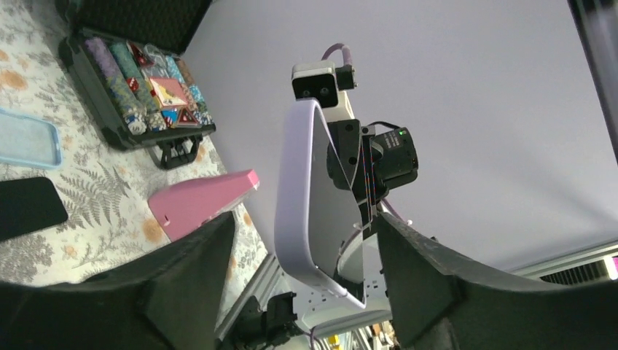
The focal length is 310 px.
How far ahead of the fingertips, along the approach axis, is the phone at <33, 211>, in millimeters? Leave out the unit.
139
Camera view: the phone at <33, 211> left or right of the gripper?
left
